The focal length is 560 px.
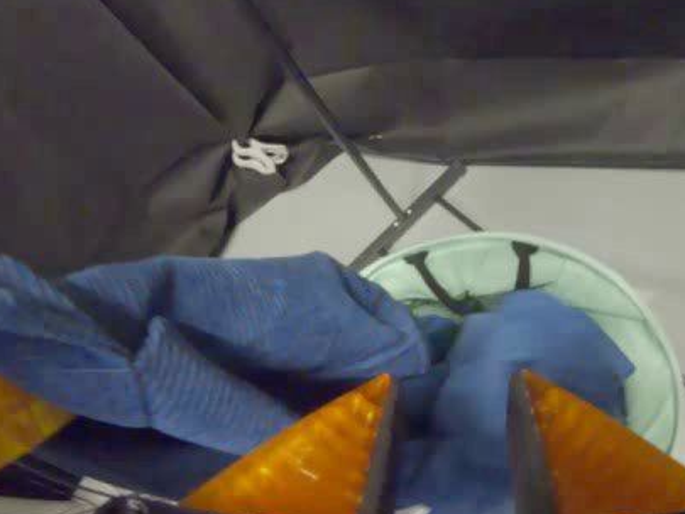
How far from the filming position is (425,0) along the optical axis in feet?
2.27

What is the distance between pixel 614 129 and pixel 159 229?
96.8 cm

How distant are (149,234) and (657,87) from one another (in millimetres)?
1083

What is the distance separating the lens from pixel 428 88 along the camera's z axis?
0.86 m

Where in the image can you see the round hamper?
(646,345)

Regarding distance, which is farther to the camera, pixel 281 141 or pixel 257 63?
pixel 281 141

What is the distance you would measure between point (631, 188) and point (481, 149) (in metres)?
0.28

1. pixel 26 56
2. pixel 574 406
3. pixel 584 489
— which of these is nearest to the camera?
pixel 584 489

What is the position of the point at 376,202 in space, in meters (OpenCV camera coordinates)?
(0.064, -0.118, 1.026)

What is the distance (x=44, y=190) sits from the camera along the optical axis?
0.95 metres

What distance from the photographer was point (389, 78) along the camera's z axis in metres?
0.86

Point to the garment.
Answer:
(212, 345)

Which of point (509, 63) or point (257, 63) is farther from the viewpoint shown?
point (257, 63)

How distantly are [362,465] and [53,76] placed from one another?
970 mm

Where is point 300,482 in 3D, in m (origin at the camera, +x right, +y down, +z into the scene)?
(-0.011, 0.052, 0.102)

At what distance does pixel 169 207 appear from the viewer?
1.17 meters

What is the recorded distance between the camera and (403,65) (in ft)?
2.79

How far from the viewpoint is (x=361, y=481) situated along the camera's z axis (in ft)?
0.33

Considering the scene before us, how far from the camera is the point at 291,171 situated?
1.15m
